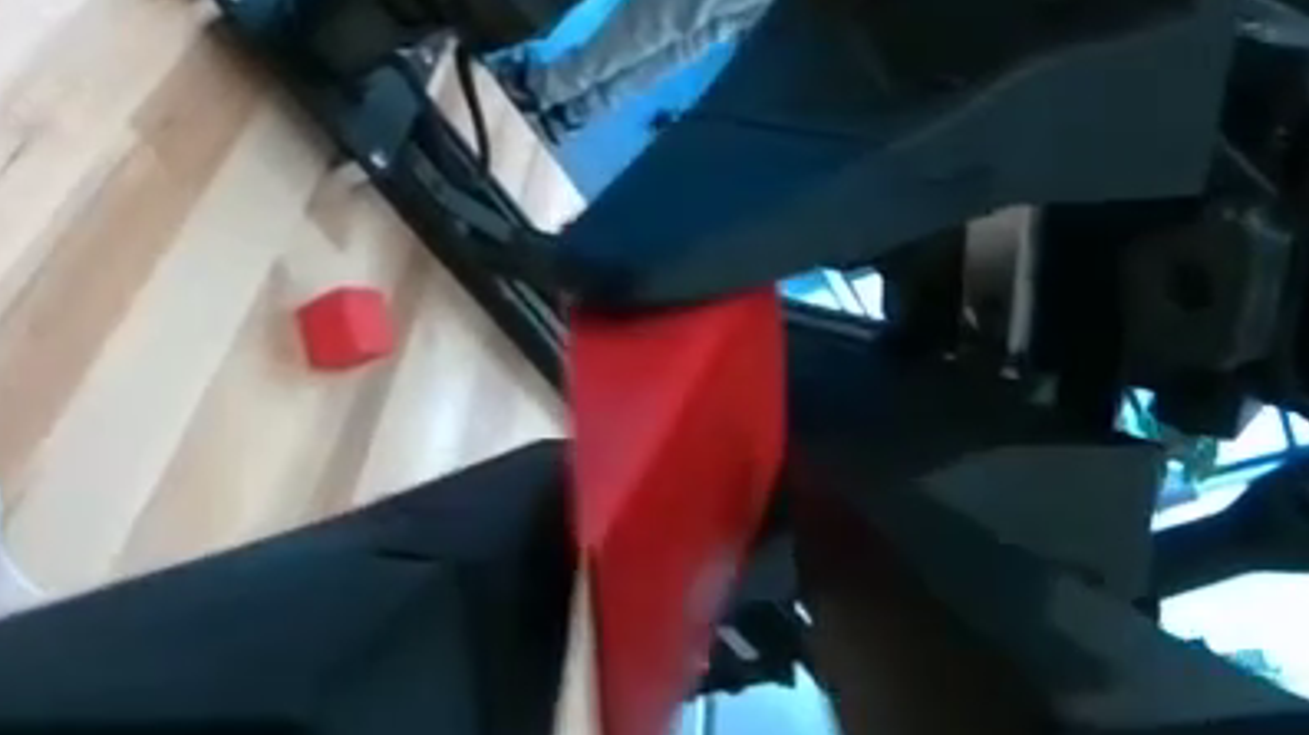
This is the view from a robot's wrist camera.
> Could you tell me the width of the red cube? In metres, please.
0.040 meters
> Let me know the depth of the red cube. In metres, please.
0.477 meters
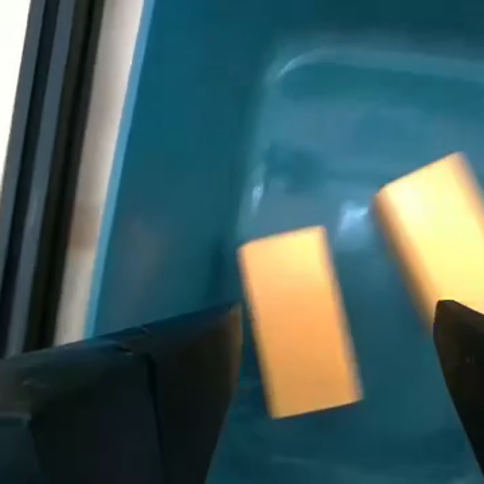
> Could you tell me the width of the orange-yellow block at [309, 371]? In metres, please.
0.030 meters
> Let me know the depth of the orange-yellow block at [309, 371]. In metres, please.
0.136 meters
